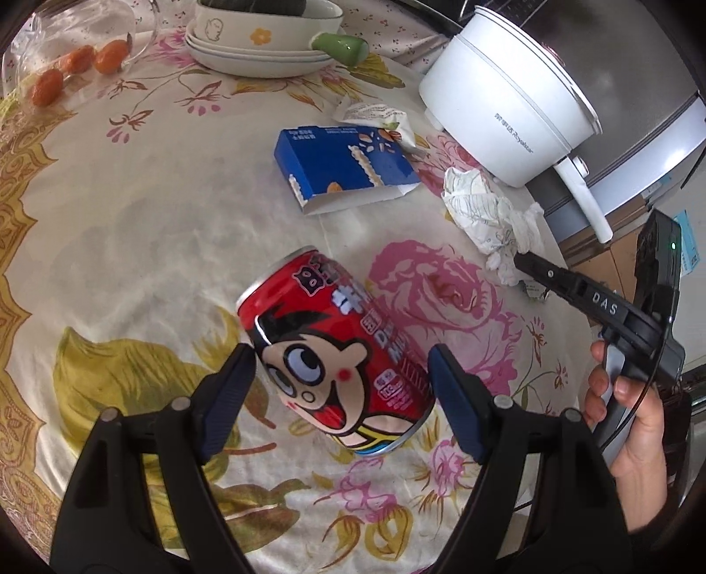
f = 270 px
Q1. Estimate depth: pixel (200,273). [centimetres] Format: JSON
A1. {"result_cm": 12.7}

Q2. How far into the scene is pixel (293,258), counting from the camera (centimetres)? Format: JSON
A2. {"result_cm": 10.9}

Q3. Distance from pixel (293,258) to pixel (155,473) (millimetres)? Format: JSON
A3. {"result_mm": 125}

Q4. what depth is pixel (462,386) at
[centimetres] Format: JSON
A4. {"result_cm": 8.3}

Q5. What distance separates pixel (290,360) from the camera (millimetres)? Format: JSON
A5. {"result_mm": 99}

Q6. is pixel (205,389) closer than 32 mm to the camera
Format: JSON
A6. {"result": false}

